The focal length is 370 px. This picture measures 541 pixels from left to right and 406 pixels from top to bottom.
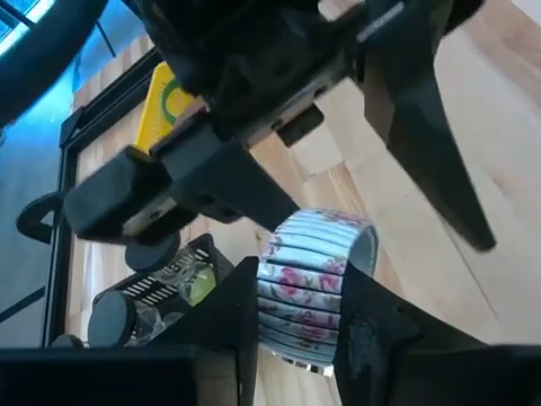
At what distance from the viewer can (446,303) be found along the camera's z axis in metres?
0.245

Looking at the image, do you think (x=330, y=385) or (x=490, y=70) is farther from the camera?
(x=490, y=70)

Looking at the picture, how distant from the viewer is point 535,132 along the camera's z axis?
0.258 m

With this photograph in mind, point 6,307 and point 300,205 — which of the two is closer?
point 300,205

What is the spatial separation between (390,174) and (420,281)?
0.296 feet

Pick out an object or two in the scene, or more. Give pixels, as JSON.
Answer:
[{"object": "ring-shaped roll", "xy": [308, 281]}]

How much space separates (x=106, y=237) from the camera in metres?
0.136

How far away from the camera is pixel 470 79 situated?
0.978 ft

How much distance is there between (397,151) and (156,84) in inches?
15.36

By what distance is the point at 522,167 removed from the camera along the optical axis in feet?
0.832

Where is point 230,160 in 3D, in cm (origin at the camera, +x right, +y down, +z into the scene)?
(-1.3, -1.4, 12.2)

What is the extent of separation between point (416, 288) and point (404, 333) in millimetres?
215

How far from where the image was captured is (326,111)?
1.196ft

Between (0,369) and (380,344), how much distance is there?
0.183 feet

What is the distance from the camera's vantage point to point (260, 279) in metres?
0.095

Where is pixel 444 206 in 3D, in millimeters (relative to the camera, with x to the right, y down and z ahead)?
(56, 1, 118)

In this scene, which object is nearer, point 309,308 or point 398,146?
point 309,308

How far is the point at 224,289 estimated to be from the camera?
0.264 ft
